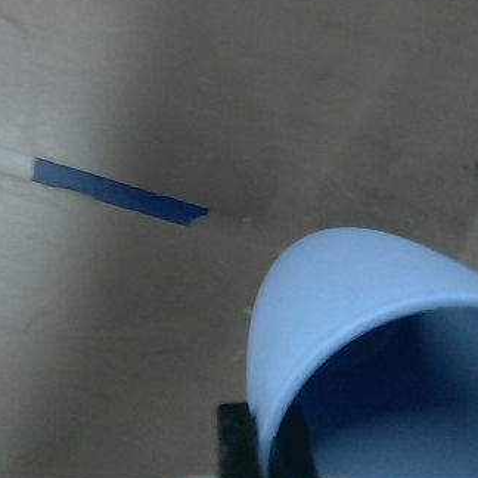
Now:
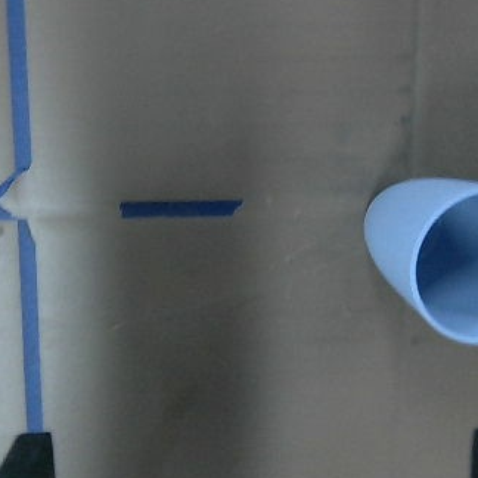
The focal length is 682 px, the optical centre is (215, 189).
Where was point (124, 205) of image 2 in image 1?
[40, 164]
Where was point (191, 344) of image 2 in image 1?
[79, 383]
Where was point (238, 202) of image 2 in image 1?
[202, 210]
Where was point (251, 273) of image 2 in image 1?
[191, 315]
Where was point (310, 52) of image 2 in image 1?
[374, 26]
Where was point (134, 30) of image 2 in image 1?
out of view
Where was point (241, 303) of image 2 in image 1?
[165, 350]
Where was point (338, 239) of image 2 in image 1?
hidden
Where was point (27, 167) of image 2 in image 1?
out of view
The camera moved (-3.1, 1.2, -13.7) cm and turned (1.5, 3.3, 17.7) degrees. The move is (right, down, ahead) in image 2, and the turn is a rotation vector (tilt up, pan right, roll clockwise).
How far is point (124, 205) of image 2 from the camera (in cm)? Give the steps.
In image 1: (40, 164)
Lens distortion: small
Corrected for the turn = (40, 164) rotated by (-1.5, -3.3, -17.7) degrees = (1, 243)
Disparity in x = 1 - 124 = -123 px
Pixels from centre = 1 - 215 = -214 px
Depth = (focal length * move right - pixels from centre * move ahead) / disparity = (682 * (-3.1) - (-214) * (-13.7)) / (-123) = (-2114.2 - 2931.8) / (-123) = -5046 / (-123) = 41.0 cm
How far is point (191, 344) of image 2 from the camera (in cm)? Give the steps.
In image 1: (79, 383)
Lens distortion: small
Corrected for the turn = (79, 383) rotated by (-1.5, -3.3, -17.7) degrees = (107, 443)
Disparity in y = 443 - 344 = 99 px
Pixels from centre = 443 - 189 = 254 px
Depth = (focal length * move down - pixels from centre * move ahead) / disparity = (682 * 1.2 - 254 * (-13.7)) / 99 = (818.4 - (-3479.8)) / 99 = 4298.2 / 99 = 43.4 cm
